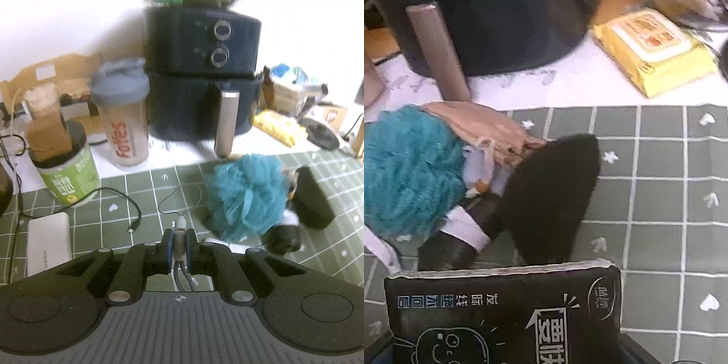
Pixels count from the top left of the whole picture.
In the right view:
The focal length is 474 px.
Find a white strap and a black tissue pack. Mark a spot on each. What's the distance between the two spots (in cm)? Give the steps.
White strap: at (377, 244), depth ≈ 46.4 cm
Black tissue pack: at (506, 346), depth ≈ 12.4 cm
Offset in the image plane ≈ 13.2 cm
Depth offset = 46.4 − 12.4 = 34.0 cm
Total distance = √(offset in the image plane² + depth offset²) = √(13.2² + 34.0²) = 36.5 cm
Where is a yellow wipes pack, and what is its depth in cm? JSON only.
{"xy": [654, 51], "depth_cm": 45.8}
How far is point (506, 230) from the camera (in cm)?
43.3
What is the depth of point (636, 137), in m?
0.451
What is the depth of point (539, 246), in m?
0.375
